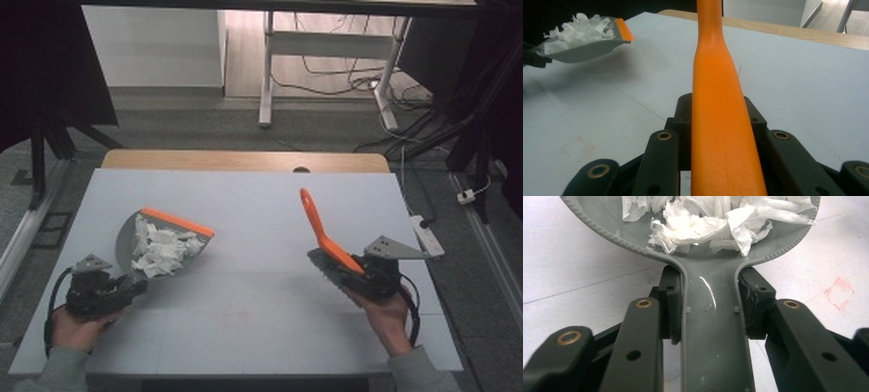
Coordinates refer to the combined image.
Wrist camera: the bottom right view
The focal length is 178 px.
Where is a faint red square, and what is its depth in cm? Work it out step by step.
Position in the image: (839, 291)
Edge pixels: (832, 285), (849, 300)
Apparent size = sqrt((849 - 832)^2 + (300 - 285)^2) = 23 px
Actual size: about 2.5 cm
Depth = focal length * actual size / apparent size = 178 * 2.5 / 23 = 19.3 cm
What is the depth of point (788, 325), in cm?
6.5
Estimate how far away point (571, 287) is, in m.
0.136
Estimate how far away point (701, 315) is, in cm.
8.7
